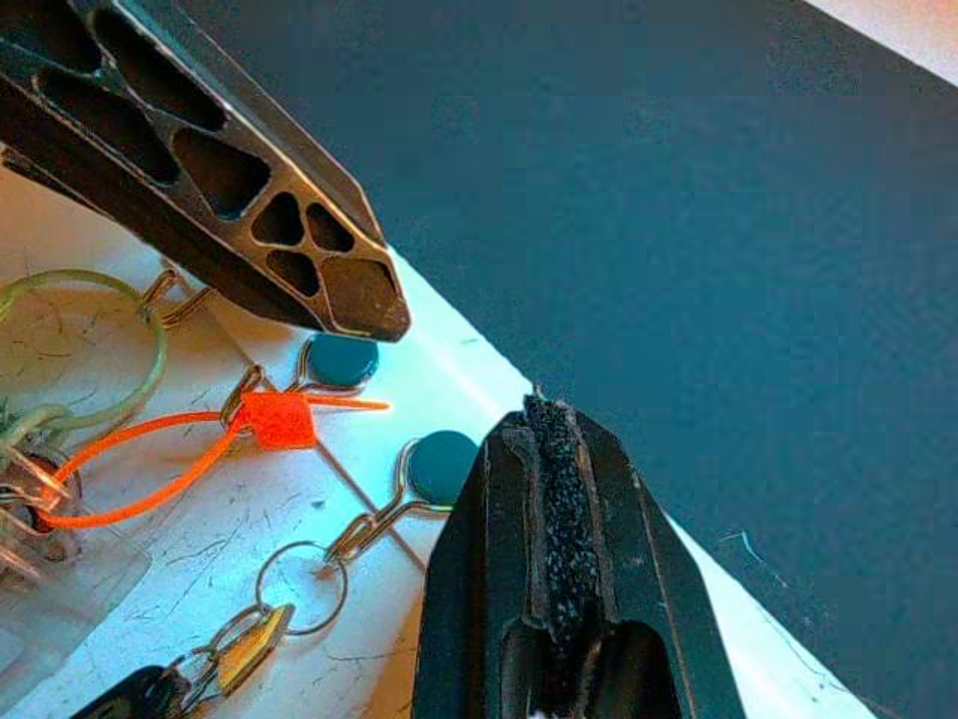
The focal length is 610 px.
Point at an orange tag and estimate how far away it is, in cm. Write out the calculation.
Pixel: (277, 415)
Opposite edges: (235, 420), (312, 420)
Span in pixels = 312 - 235 = 77 px
Real span ≈ 2.0 cm
Depth = focal length * real span / span in pixels = 610 * 2.0 / 77 = 15.8 cm
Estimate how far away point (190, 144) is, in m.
0.086
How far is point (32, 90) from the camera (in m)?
0.076
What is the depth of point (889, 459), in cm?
19.1
